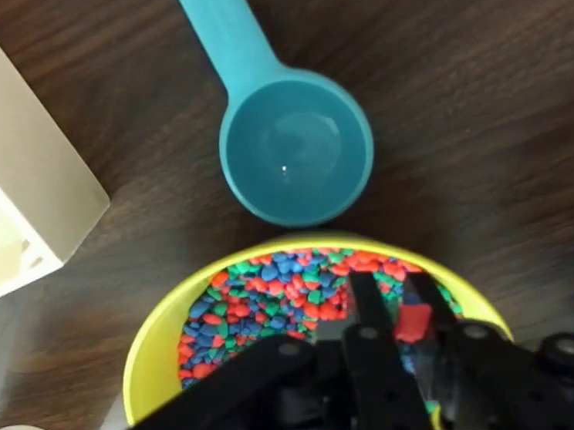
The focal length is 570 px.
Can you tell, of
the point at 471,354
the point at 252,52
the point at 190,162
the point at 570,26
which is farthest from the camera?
the point at 190,162

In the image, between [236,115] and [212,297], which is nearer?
[236,115]

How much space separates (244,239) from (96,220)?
7.1 centimetres

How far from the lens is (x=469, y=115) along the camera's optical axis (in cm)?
25.1

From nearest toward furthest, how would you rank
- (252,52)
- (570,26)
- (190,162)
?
(252,52) → (570,26) → (190,162)

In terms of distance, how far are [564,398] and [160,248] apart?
0.22 meters

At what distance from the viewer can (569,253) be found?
279 mm

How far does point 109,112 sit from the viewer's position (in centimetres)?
25.9

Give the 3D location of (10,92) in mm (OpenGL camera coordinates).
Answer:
(-116, 51, -240)

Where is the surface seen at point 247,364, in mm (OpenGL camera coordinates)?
(-8, -30, -114)

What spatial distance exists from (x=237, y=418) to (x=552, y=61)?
0.21 metres

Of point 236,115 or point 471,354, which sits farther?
point 236,115

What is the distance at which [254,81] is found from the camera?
0.21 metres

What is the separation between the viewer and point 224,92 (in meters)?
0.25

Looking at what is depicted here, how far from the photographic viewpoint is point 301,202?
24.1 centimetres

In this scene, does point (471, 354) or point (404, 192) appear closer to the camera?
point (471, 354)

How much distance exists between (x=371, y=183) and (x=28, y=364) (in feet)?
0.74

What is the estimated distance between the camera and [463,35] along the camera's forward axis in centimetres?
23.6

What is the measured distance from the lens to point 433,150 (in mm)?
259

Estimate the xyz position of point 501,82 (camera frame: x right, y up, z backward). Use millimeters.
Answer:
(92, 57, -244)

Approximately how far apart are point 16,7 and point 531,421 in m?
0.24

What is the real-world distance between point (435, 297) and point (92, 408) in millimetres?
270

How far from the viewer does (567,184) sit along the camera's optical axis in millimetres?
263
